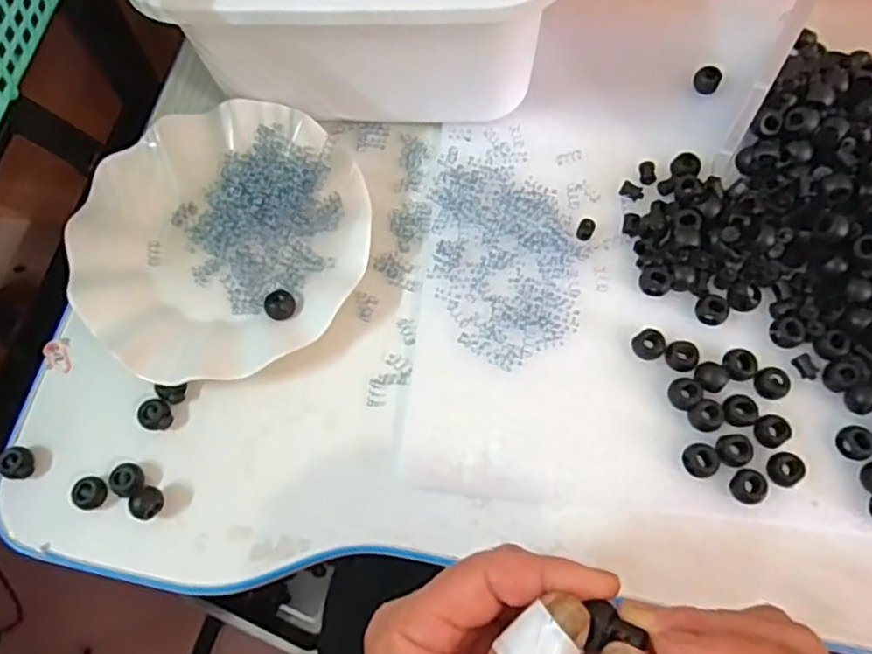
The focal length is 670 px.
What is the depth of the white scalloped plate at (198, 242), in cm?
41.7
